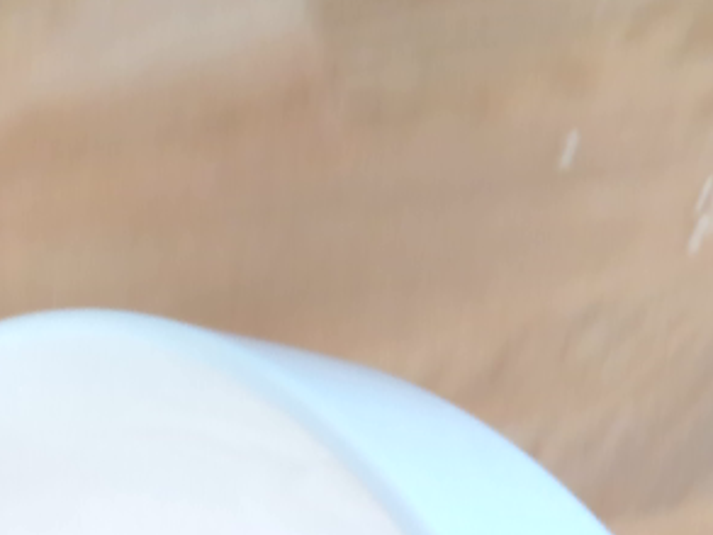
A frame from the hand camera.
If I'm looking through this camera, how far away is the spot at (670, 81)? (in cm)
34.8 cm
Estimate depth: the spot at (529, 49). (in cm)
35.3 cm
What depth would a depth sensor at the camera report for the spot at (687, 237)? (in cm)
33.7 cm
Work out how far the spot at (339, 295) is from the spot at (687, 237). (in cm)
8.0 cm
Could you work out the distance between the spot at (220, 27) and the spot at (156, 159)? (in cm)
3.7 cm
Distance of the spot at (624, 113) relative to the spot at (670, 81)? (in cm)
1.3 cm
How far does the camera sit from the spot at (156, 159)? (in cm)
35.0 cm
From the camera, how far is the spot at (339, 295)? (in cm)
33.9 cm
